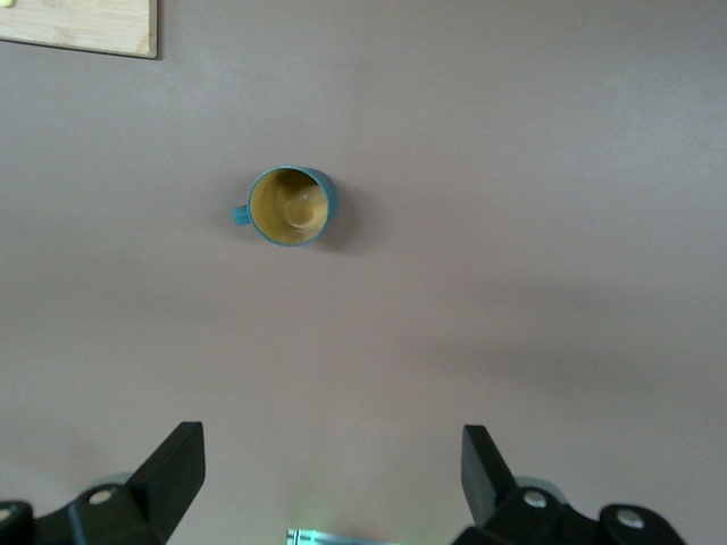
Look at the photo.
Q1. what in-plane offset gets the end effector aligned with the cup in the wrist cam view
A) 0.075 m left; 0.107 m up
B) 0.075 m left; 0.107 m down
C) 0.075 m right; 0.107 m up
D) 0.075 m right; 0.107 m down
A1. A

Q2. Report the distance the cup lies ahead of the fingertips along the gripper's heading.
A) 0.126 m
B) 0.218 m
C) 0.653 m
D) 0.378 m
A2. D

